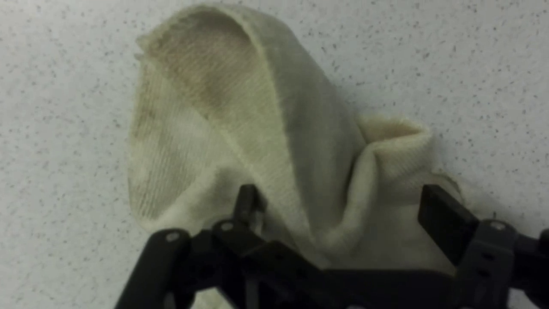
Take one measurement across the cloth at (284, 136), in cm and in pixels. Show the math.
True span ≈ 14.9 cm
Opposite edges: (131, 119), (431, 153)
Span in the image = √((431 - 131)² + (153 - 119)²) = 302 px
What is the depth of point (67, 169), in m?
0.174
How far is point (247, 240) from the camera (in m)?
0.108
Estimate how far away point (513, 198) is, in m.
0.179
